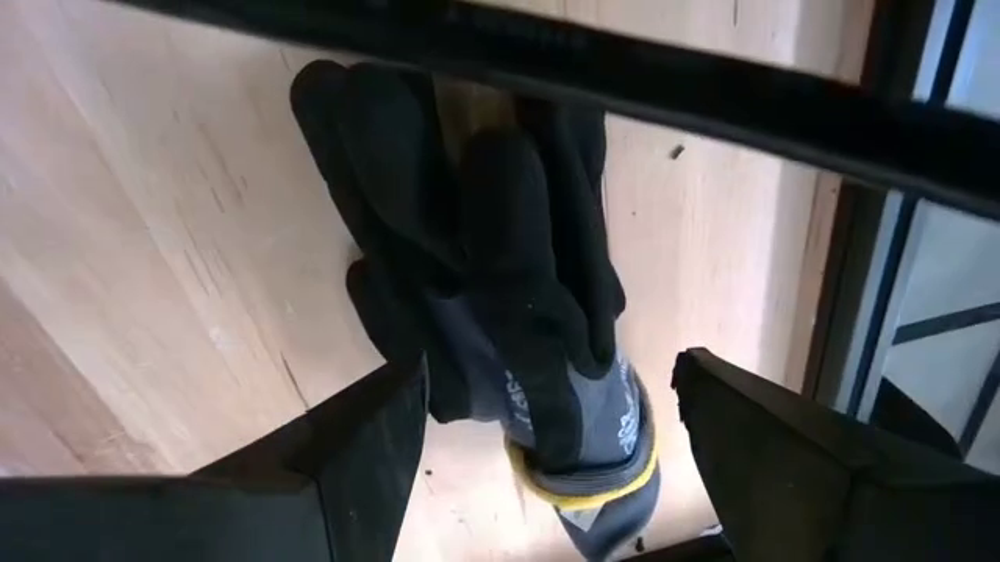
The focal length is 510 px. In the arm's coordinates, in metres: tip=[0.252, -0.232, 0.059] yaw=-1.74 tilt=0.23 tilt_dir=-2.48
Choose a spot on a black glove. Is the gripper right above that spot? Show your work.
Black glove: pixel (500, 297)
Going straight down, the gripper lands at: (541, 327)
Offset right in the picture ≈ -0.009 m
Offset up in the picture ≈ 0.007 m
Picture right, in the arm's axes = (cos(yaw), sin(yaw)) = (cos(-1.74), sin(-1.74)) = (-0.168, -0.986)
Picture up, in the arm's axes = (-sin(yaw), cos(yaw)) = (0.986, -0.168)
Move = offset right × picture right + offset up × picture up = -0.009 × (-0.168, -0.986) + 0.007 × (0.986, -0.168) = (0.008, 0.008) m
Target = tip + move = (0.252, -0.232) + (0.008, 0.008) = (0.260, -0.224) m
Distance to move = √(0.008² + 0.008²) = 0.011 m
Lined up (within 0.02 m)? 0.011 < 0.02, so yes
